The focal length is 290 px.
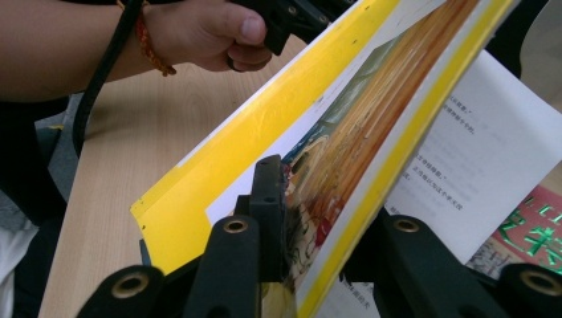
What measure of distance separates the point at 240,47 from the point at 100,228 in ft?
0.652

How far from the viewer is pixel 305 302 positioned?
71mm

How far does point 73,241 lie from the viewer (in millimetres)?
241

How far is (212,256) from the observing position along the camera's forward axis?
6.0 centimetres

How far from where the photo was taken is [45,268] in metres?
0.271

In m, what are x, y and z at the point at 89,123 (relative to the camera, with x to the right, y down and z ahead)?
(-0.233, -0.043, 0.350)

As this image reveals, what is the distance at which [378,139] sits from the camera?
7.8 cm

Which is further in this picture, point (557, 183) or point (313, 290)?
point (557, 183)

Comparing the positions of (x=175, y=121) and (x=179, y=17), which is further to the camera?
(x=175, y=121)

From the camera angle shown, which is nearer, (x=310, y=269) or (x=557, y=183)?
(x=310, y=269)

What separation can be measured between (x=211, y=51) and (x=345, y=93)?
17.7cm

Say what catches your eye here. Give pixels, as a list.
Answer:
- yellow book (219, 164)
- white page (484, 145)

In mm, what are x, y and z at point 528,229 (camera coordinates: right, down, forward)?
(143, 41, 165)

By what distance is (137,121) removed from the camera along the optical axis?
348 millimetres

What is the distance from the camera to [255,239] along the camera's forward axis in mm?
65

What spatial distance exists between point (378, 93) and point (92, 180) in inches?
11.72

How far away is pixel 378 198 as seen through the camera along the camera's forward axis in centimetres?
6.9

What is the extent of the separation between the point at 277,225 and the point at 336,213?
16 millimetres
